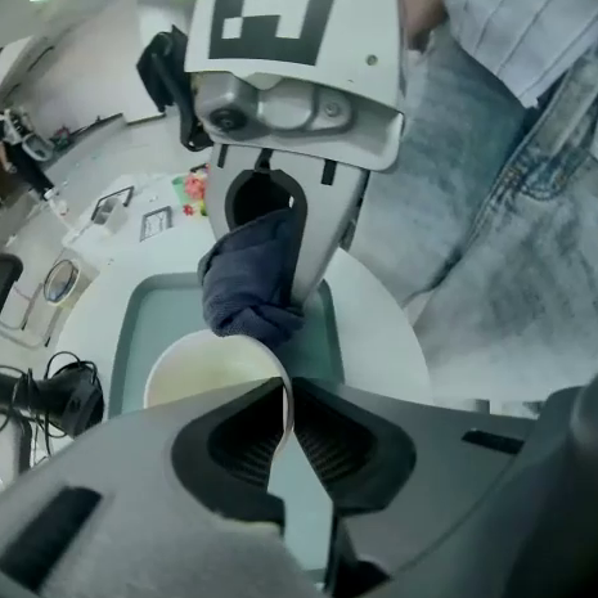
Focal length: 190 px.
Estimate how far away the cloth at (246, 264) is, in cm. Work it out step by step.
Actual size ~ 7.0 cm
Endpoints: (243, 225), (254, 336)
Size in the image = sqrt((254 - 243)**2 + (336 - 225)**2) = 112 px
Distance from the camera = focal length * actual size / size in the image = 190 * 7.0 / 112 = 11.9 cm
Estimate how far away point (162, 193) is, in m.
0.68
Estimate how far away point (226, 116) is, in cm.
7.0
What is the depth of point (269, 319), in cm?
11.4
